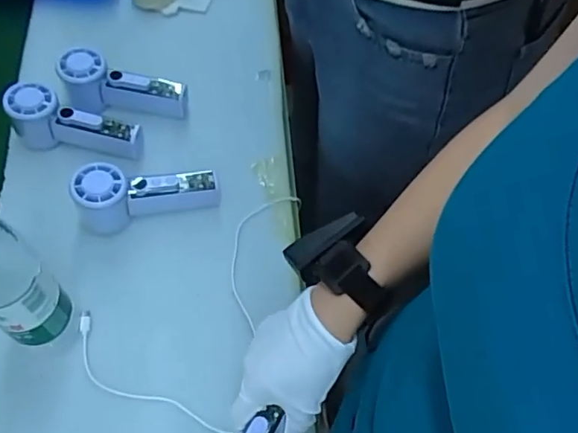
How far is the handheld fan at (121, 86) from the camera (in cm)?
64.9
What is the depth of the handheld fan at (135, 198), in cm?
58.2
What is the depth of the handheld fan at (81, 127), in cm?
61.8
